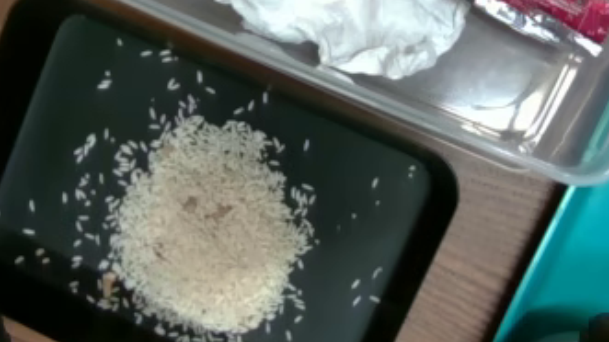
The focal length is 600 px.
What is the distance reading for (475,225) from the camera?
356 mm

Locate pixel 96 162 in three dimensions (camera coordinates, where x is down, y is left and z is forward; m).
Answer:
(-0.005, 0.130, 0.372)

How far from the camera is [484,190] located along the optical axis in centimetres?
35.2

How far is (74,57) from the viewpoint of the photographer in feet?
1.202

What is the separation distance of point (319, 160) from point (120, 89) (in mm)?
130

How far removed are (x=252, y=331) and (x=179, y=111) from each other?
14.3cm

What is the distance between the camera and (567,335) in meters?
0.350

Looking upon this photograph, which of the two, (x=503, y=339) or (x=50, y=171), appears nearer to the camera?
(x=503, y=339)

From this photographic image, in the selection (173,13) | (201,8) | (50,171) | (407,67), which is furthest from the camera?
(50,171)

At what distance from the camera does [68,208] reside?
378 mm

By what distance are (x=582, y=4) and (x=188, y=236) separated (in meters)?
0.253

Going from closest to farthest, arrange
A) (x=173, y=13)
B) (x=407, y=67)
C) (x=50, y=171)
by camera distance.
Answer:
(x=173, y=13) < (x=407, y=67) < (x=50, y=171)

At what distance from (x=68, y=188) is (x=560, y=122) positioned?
0.979 ft

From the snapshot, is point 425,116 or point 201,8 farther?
point 201,8

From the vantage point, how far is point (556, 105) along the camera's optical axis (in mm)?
338

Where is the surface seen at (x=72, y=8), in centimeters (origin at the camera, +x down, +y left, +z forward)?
(-10.0, 14.3, 35.9)

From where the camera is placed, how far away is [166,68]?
1.184ft

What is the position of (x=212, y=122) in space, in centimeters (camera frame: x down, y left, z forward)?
(-3.0, 5.6, 36.1)

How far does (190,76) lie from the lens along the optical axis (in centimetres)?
36.0

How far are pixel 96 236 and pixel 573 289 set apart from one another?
0.288 m

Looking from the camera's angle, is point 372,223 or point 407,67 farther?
point 372,223

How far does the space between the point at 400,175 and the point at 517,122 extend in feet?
0.241

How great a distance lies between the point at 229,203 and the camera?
365 millimetres
